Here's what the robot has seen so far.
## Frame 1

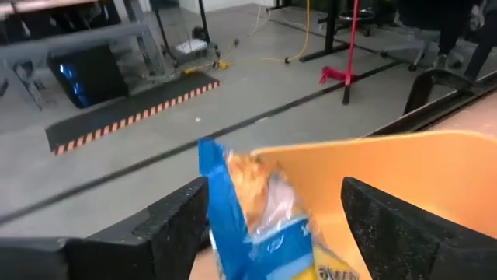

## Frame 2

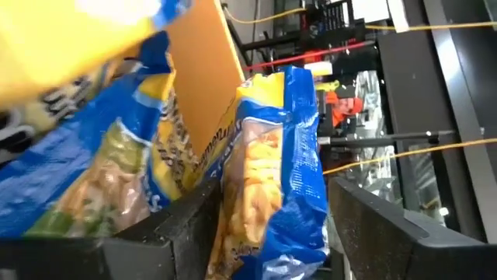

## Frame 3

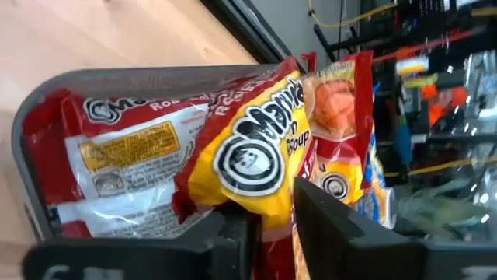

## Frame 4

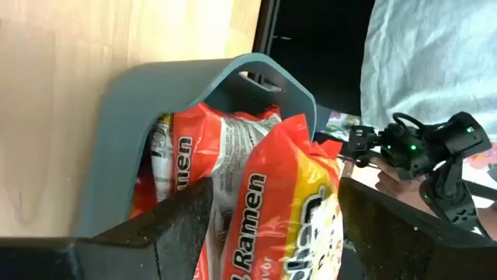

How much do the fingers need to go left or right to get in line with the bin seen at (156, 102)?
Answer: 4.9 centimetres left.
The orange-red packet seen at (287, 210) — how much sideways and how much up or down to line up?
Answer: 0.4 centimetres right and 0.2 centimetres down in the tool frame.
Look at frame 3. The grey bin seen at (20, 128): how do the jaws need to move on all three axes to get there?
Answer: About 9.0 centimetres left, 3.1 centimetres up and 1.4 centimetres back.
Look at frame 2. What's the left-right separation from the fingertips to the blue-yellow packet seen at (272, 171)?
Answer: For the blue-yellow packet seen at (272, 171): 0.2 centimetres left.
